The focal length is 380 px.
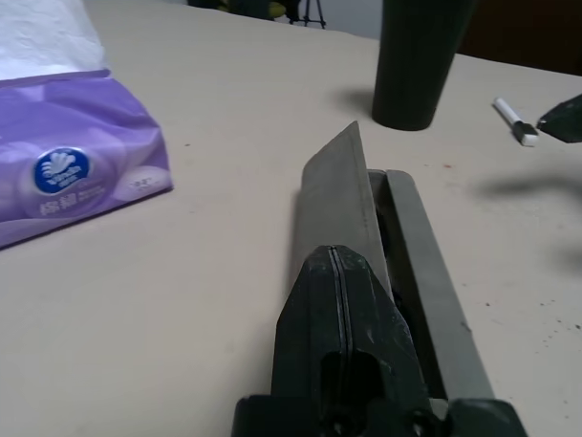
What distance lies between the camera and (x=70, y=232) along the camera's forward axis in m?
0.21

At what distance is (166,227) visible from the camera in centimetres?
21.9

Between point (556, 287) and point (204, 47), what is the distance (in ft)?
1.82

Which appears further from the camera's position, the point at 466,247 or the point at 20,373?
the point at 466,247

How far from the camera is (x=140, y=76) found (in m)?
0.44

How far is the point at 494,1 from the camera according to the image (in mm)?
1590

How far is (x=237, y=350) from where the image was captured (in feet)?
0.51

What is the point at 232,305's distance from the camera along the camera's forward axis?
17.5 centimetres

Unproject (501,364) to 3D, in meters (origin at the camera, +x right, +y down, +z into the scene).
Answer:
(0.088, 0.062, 0.154)

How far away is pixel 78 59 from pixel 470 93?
41.6 cm

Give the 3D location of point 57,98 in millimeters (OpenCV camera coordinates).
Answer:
(-129, -67, 206)

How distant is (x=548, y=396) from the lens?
5.66 inches

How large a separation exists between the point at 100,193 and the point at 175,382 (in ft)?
0.40

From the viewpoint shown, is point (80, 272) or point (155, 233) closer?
point (80, 272)

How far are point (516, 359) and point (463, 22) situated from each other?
260mm

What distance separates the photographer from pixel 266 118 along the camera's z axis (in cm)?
35.6

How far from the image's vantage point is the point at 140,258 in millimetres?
197

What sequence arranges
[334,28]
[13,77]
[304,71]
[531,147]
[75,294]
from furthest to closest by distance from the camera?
1. [334,28]
2. [304,71]
3. [531,147]
4. [13,77]
5. [75,294]

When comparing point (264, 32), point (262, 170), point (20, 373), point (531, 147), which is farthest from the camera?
point (264, 32)

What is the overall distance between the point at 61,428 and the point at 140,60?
0.48 meters

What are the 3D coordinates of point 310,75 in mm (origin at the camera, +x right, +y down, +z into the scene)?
(24, -182, 475)

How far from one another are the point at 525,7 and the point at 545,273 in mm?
1844

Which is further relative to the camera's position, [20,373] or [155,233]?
[155,233]
